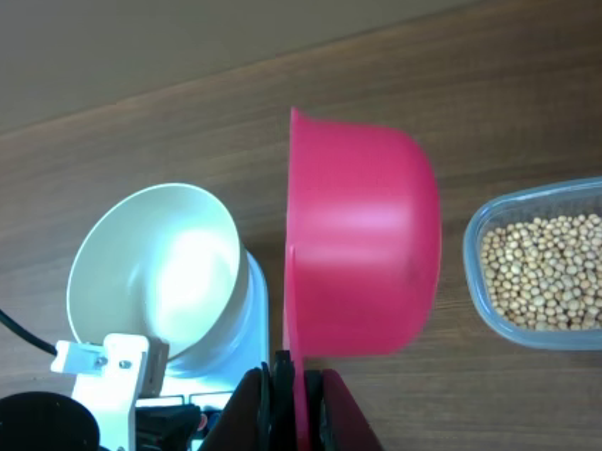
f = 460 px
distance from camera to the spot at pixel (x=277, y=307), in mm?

roughly 453 mm

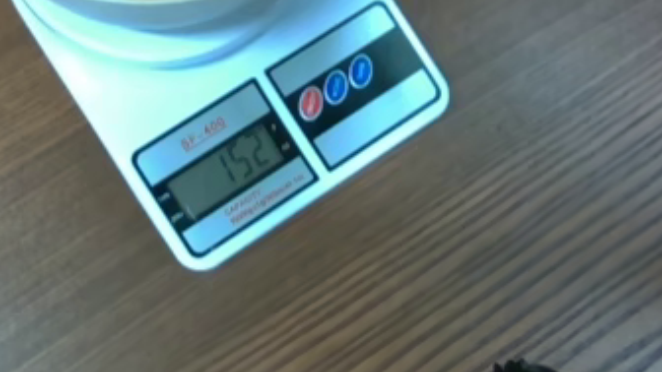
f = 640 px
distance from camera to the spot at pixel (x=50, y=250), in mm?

roughly 280 mm

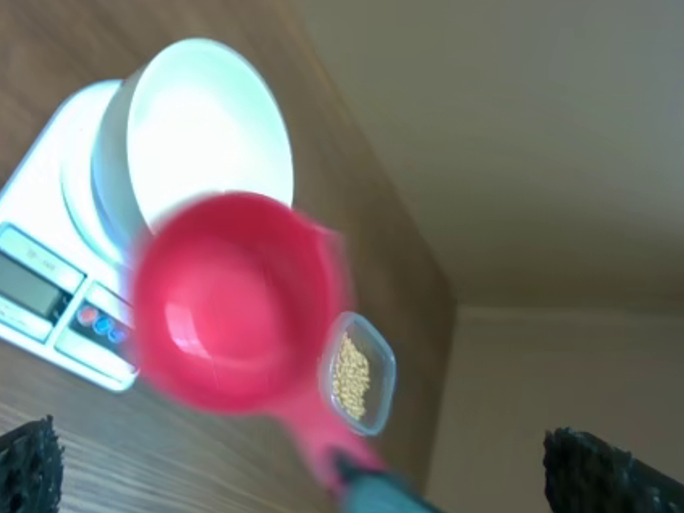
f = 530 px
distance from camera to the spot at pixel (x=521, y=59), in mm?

roughly 606 mm

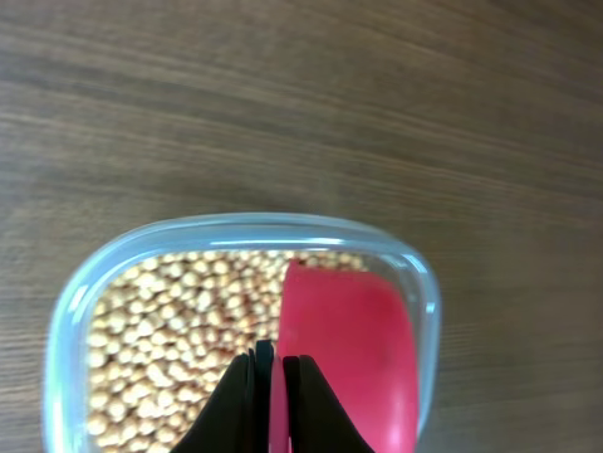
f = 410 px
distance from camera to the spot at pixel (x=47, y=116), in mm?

roughly 176 mm

